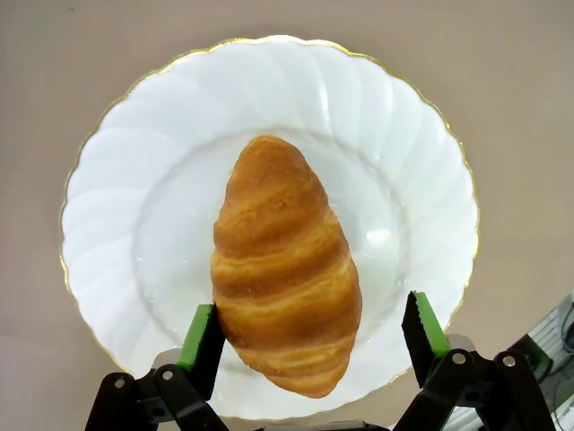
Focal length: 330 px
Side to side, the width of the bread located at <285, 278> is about 5.9 centimetres.
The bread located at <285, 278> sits 12.0 centimetres from the camera.
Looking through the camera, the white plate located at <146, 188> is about 13.7 centimetres away.
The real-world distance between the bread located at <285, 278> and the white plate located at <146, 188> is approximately 7.4 centimetres.
